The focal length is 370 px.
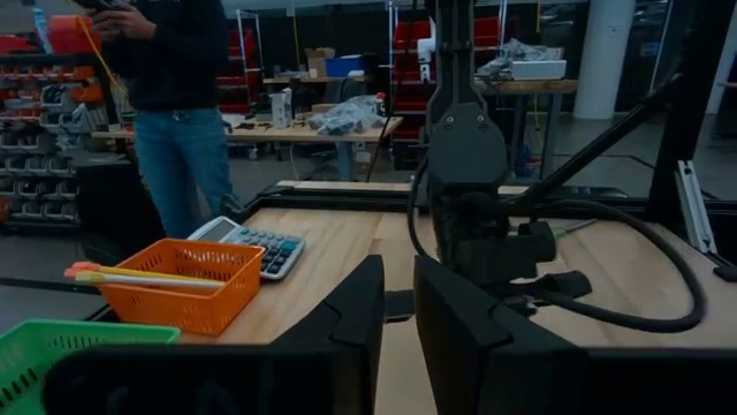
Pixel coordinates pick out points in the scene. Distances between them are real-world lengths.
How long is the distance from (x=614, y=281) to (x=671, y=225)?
24.2 cm

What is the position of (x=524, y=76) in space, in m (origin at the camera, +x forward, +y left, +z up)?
(2.087, -0.865, 0.755)

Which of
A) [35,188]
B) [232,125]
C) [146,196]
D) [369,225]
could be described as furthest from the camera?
[35,188]

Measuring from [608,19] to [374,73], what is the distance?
2876 millimetres

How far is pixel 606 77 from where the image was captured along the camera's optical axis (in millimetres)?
4400

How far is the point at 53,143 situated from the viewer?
8.053 ft

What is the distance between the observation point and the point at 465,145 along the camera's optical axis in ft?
0.942

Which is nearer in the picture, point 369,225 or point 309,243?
point 309,243

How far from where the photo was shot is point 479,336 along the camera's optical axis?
62 mm

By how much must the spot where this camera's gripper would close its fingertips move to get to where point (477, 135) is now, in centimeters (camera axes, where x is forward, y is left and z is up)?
(18.0, -7.3, 7.8)

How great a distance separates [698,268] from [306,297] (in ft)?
1.690

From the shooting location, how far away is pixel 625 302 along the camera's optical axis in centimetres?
42.5

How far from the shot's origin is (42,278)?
7.017 feet

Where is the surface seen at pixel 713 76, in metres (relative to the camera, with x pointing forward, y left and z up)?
(0.541, -0.501, 0.196)

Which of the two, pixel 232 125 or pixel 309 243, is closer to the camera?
pixel 309 243

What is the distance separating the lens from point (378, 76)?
3.761 metres

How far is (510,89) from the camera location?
208.9cm

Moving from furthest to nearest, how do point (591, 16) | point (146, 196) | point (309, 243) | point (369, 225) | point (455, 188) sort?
1. point (591, 16)
2. point (146, 196)
3. point (369, 225)
4. point (309, 243)
5. point (455, 188)

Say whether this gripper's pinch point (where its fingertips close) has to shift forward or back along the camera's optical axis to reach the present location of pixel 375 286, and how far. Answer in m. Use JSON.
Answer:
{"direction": "back", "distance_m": 0.027}

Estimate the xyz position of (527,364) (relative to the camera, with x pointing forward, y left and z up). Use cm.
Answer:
(4.7, -2.0, -2.0)

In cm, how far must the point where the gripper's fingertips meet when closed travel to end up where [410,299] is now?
21.0

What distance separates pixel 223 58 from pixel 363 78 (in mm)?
2395

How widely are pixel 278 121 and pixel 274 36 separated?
8.513 ft

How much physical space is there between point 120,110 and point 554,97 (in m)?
2.778

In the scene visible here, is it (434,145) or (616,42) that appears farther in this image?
(616,42)

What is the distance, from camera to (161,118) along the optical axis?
1.200 metres

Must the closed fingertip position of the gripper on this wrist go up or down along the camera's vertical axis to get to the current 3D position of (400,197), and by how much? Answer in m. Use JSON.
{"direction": "up", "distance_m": 0.045}
